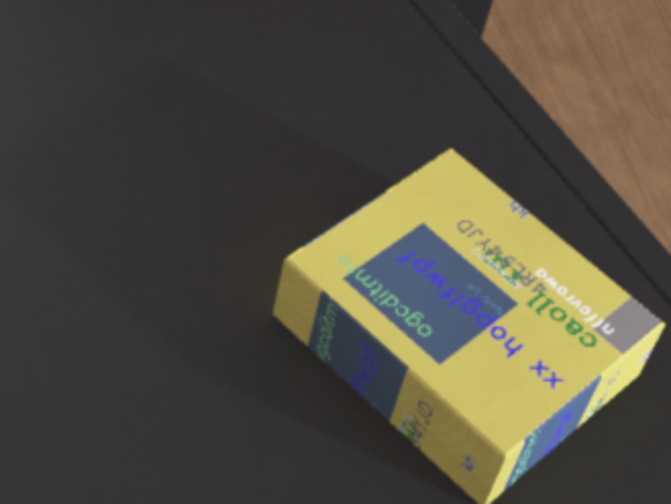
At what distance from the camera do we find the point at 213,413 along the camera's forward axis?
461 mm

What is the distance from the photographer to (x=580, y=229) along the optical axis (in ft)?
1.732

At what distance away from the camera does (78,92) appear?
0.531 metres

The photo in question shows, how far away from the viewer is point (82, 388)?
45.9 centimetres
